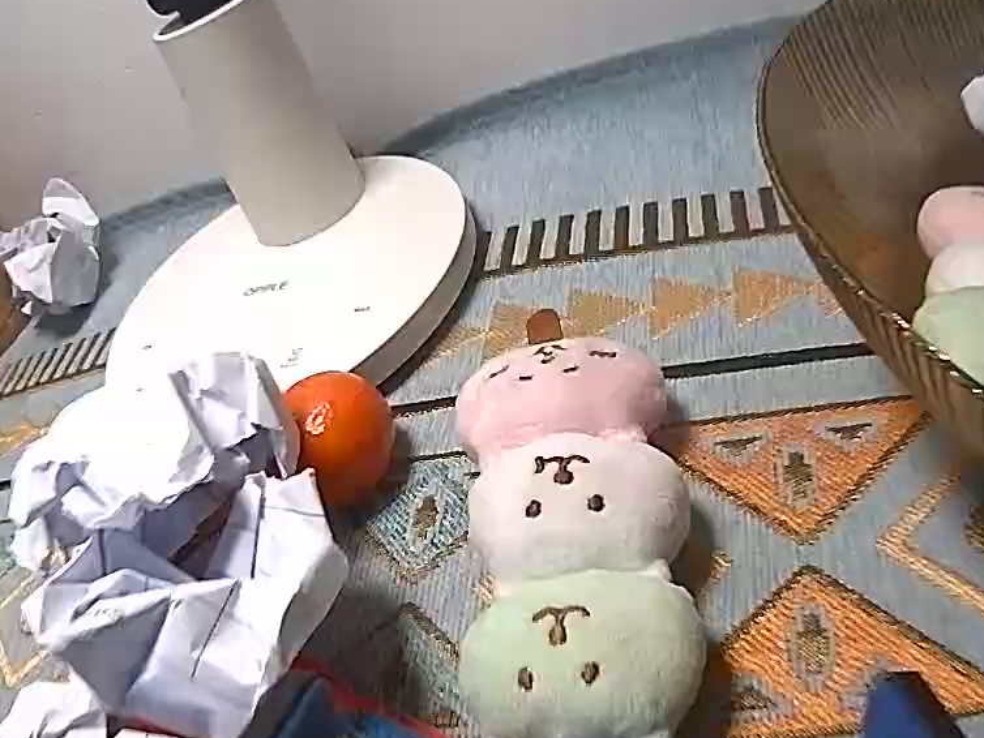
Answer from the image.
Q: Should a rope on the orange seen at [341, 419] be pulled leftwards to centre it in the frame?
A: no
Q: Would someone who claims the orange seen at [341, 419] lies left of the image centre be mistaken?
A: no
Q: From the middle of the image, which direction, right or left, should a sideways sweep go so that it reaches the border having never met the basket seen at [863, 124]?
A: left
